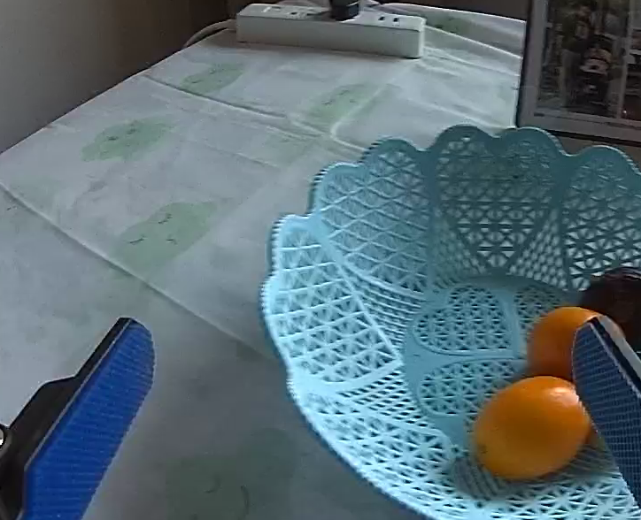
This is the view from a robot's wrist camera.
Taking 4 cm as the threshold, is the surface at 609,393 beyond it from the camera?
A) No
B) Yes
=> B)
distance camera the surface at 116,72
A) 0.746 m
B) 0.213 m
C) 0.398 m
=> A)
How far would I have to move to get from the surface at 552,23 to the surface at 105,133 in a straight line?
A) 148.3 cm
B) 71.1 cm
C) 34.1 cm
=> C)
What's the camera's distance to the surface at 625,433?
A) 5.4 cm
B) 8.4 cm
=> B)
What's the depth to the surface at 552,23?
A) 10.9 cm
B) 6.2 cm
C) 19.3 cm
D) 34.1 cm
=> D)
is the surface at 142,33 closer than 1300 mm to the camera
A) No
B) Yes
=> B)
